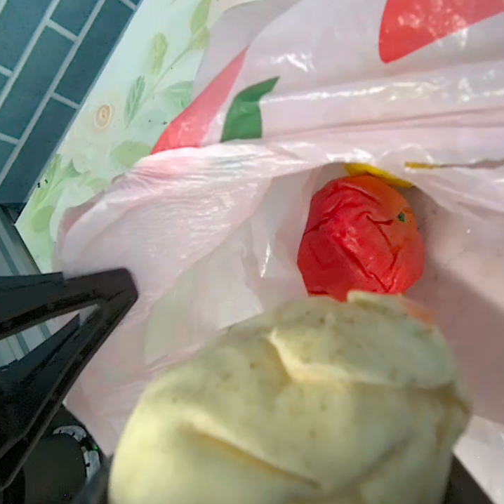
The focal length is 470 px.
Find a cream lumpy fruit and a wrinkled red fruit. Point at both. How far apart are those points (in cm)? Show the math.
Cream lumpy fruit: pixel (286, 443), depth: about 7.3 cm
Wrinkled red fruit: pixel (361, 242), depth: about 23.1 cm
Offset in the image plane: about 4.5 cm
Depth offset = 23.1 - 7.3 = 15.8 cm
Total distance = sqrt(offset in the image plane^2 + depth offset^2) = sqrt(4.5^2 + 15.8^2) = 16.4 cm
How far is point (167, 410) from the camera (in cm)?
7.7
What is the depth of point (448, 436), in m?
0.080
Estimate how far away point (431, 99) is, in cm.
10.6
